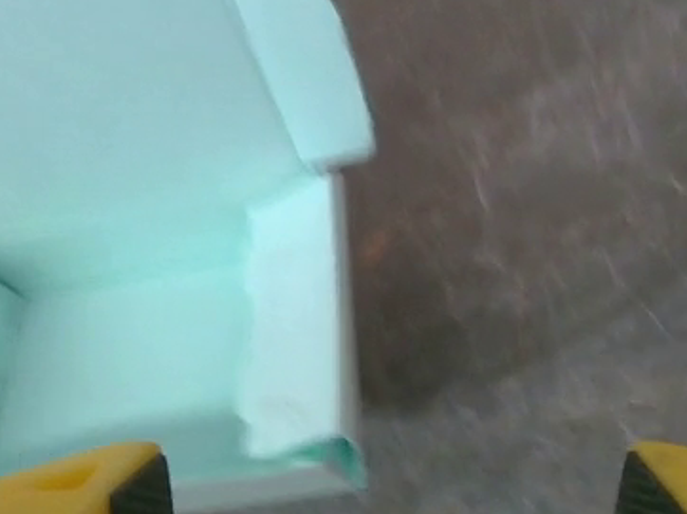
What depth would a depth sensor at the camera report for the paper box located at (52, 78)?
23.5cm
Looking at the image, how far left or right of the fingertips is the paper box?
10.8cm left
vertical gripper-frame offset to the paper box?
0.3cm up
